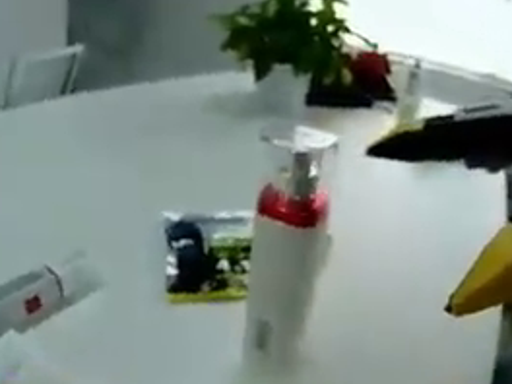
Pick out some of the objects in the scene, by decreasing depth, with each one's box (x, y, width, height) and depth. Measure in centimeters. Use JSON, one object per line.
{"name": "red flower", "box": [351, 50, 39, 30], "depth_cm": 133.5}
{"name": "clear bottle", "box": [244, 126, 93, 241], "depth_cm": 23.7}

